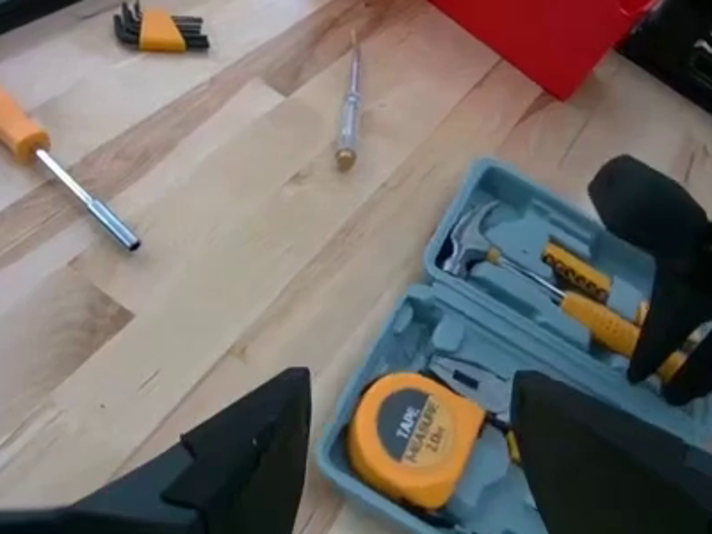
1. Homework: given the wrist camera view, must the robot's hand move up or down to point directly at the yellow round tape measure at <415, 435>?
down
2. Distance from the jaw tips to the yellow round tape measure at <415, 435> along the approach axis (mm)?
138
